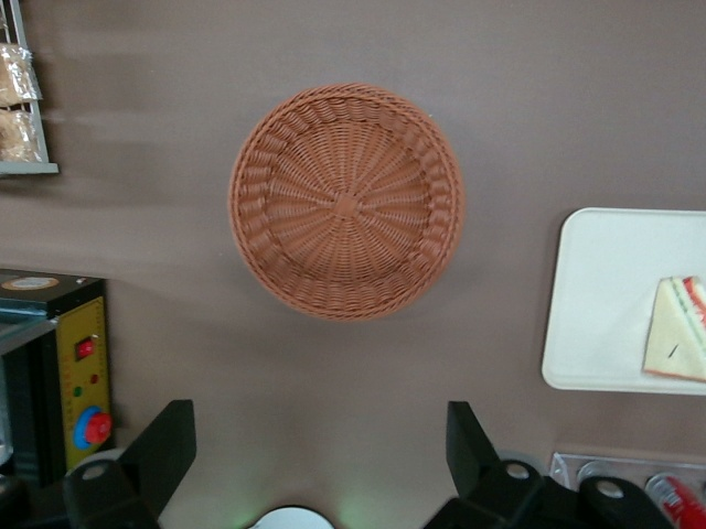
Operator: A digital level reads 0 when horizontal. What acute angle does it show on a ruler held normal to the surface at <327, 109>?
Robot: Around 32 deg.
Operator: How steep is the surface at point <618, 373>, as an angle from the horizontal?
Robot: Around 1 deg.
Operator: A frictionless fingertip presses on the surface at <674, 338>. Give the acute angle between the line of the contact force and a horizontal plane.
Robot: Around 86 deg.
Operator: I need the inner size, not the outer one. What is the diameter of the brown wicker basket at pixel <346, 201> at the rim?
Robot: Around 10.8 inches.
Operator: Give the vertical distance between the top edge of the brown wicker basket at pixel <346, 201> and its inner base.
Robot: Around 1.8 inches.
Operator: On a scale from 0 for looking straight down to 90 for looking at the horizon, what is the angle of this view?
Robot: Around 13 deg.
